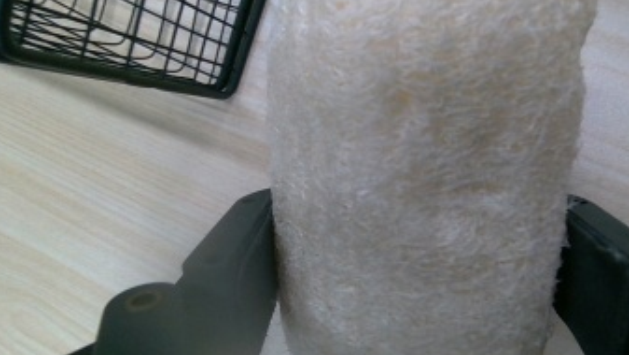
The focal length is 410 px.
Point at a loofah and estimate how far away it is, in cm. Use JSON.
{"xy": [426, 90], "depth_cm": 5.9}
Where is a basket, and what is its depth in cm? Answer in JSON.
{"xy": [144, 27], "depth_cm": 14.8}
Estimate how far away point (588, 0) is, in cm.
6.0
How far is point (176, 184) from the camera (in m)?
0.152
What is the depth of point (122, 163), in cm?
15.7
